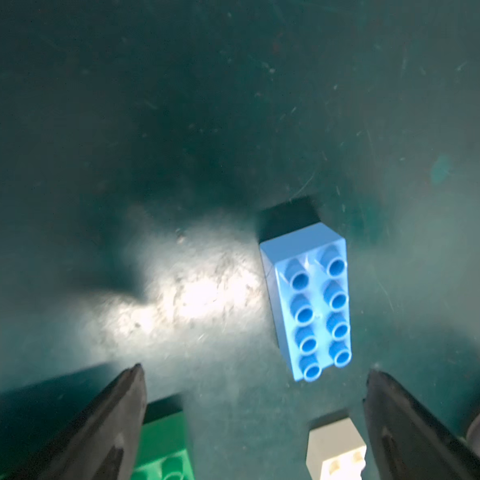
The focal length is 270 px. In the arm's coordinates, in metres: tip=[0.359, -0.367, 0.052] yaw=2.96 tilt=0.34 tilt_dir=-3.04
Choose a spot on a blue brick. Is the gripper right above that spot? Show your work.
Blue brick: pixel (304, 257)
Going straight down, the gripper lands at: (230, 317)
Offset right in the image ≈ 0.026 m
Offset up in the image ≈ 0.035 m
Image right, in the arm's axes = (cos(yaw), sin(yaw)) = (cos(2.96), sin(2.96)) = (-0.984, 0.181)
Image up, in the arm's axes = (-sin(yaw), cos(yaw)) = (-0.181, -0.984)
Move = offset right × image right + offset up × image up = 0.026 × (-0.984, 0.181) + 0.035 × (-0.181, -0.984) = (-0.032, -0.030) m
New position = tip + move = (0.359, -0.367) + (-0.032, -0.030) = (0.327, -0.397) m
Length of the move = √((-0.032)² + (-0.030)²) = 0.044 m
Lined up (within 0.02 m)? 0.044 ≥ 0.02, so no
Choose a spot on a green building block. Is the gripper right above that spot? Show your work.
Green building block: pixel (161, 456)
Going straight down, the gripper lands at: (230, 317)
Offset right in the image ≈ -0.038 m
Offset up in the image ≈ -0.049 m
Image right, in the arm's axes = (cos(yaw), sin(yaw)) = (cos(2.96), sin(2.96)) = (-0.984, 0.181)
Image up, in the arm's axes = (-sin(yaw), cos(yaw)) = (-0.181, -0.984)
Move = offset right × image right + offset up × image up = -0.038 × (-0.984, 0.181) + (-0.049) × (-0.181, -0.984) = (0.046, 0.041) m
New position = tip + move = (0.359, -0.367) + (0.046, 0.041) = (0.405, -0.326) m
Length of the move = √(0.046² + 0.041²) = 0.062 m
Lined up (within 0.02 m)? 0.062 ≥ 0.02, so no
